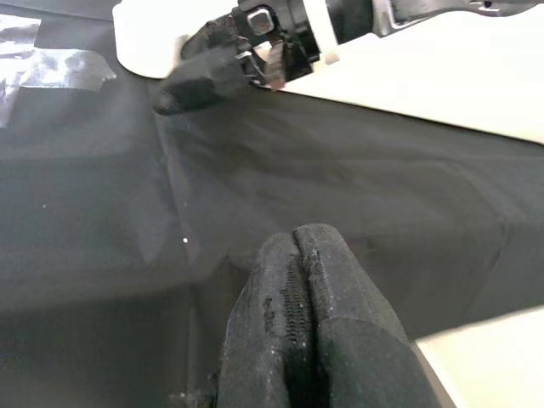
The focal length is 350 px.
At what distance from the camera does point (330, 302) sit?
0.064 m

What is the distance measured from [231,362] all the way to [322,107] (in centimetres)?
29.0

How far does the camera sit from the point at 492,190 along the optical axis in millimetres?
328

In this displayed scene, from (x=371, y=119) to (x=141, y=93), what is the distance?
21.1cm

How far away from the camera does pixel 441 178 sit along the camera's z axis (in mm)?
321

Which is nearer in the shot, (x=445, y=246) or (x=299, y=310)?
(x=299, y=310)

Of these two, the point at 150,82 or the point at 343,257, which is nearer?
the point at 343,257

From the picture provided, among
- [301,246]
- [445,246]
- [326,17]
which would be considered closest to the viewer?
[301,246]

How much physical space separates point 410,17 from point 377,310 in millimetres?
182

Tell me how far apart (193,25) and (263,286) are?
0.248 meters

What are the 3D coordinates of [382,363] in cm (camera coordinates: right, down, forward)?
(1.8, 2.6, 5.5)

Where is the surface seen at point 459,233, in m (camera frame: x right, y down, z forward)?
(0.155, 0.026, 0.286)

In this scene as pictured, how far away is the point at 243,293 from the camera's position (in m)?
0.075

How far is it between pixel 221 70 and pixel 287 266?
0.517ft

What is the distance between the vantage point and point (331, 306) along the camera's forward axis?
2.48 inches

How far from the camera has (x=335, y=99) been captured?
0.330 m

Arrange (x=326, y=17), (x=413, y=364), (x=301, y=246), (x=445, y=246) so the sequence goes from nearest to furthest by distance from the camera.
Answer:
(x=413, y=364) → (x=301, y=246) → (x=326, y=17) → (x=445, y=246)

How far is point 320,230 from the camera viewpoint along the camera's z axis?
0.089 metres

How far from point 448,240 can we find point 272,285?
0.854 feet

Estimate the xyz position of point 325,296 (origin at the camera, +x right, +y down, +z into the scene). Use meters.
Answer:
(0.010, 0.018, 0.065)

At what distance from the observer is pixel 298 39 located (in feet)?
0.651

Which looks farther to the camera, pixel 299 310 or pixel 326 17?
pixel 326 17

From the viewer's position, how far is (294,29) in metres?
0.195
